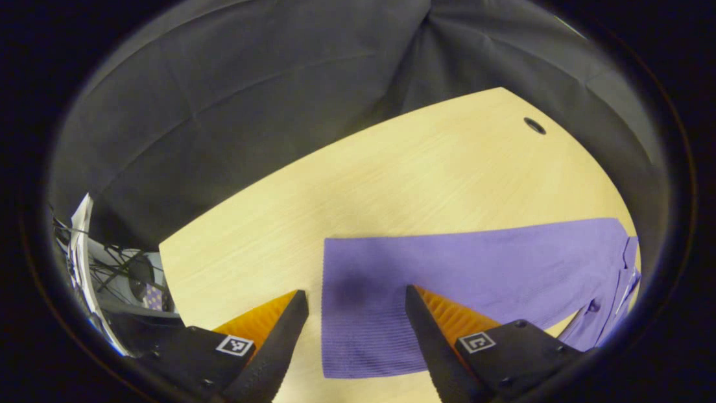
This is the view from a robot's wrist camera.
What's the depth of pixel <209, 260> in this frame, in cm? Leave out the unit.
17

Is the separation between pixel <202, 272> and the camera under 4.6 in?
No

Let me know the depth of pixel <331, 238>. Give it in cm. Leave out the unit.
19

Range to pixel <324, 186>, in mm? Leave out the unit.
222

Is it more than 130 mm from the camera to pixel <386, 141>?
Yes

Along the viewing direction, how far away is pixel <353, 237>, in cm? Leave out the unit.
19

